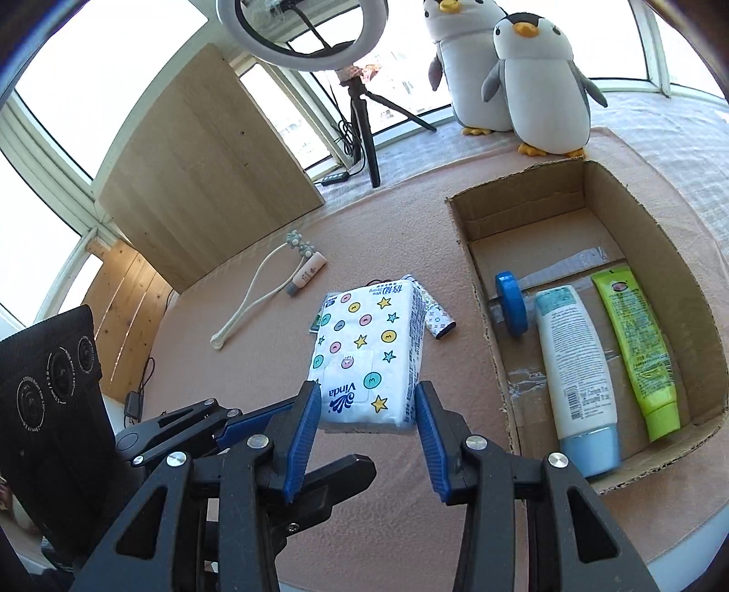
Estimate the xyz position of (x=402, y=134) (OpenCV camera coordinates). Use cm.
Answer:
(7.4, -37.5, 49.1)

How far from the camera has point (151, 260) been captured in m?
0.624

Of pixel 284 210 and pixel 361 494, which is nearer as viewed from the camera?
pixel 361 494

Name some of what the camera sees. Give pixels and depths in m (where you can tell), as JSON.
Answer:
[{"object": "cardboard box", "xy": [659, 264]}, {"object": "tissue pack", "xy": [371, 350], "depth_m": 0.123}]

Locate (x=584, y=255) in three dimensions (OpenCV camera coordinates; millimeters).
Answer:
(206, -57, 201)

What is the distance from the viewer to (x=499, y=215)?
0.820 ft

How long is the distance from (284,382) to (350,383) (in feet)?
0.740

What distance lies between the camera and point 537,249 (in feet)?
0.764

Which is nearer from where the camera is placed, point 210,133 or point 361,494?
point 361,494

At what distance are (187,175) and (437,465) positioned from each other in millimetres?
642

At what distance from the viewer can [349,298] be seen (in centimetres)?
14.5

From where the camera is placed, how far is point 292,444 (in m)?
0.078

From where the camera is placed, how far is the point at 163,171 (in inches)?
17.07

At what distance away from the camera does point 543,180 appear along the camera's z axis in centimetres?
21.2

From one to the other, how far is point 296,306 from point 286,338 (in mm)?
48

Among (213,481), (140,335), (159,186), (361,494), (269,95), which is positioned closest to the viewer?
(213,481)

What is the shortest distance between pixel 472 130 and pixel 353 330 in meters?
0.469

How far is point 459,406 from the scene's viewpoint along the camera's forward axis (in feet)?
0.689
